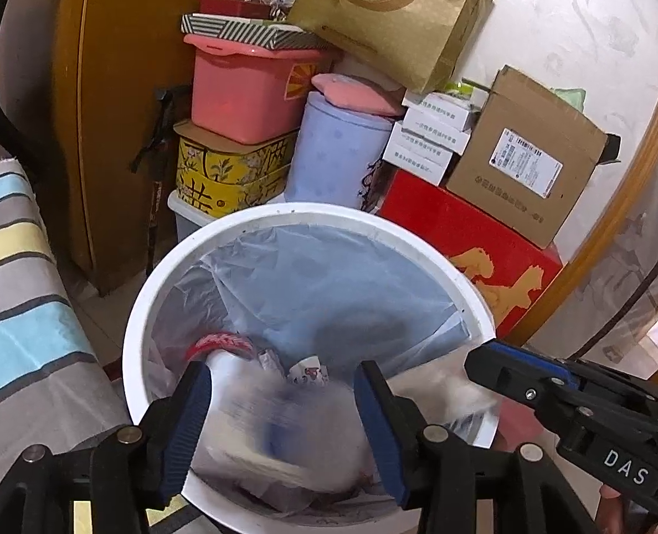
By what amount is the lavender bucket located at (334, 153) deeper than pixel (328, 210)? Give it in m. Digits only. 0.35
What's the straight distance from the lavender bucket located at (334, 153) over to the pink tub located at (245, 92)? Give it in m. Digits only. 0.20
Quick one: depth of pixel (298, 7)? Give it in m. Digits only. 0.50
